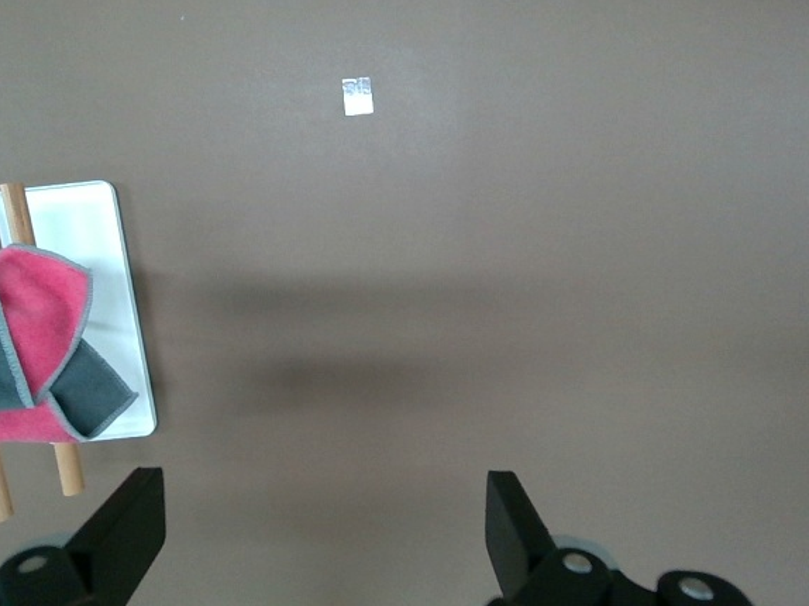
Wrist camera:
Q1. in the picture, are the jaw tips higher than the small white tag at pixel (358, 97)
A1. No

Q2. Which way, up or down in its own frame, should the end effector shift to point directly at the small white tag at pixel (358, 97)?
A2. Up

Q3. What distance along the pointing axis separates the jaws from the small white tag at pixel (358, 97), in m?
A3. About 0.33 m

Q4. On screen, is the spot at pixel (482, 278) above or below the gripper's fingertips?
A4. Above

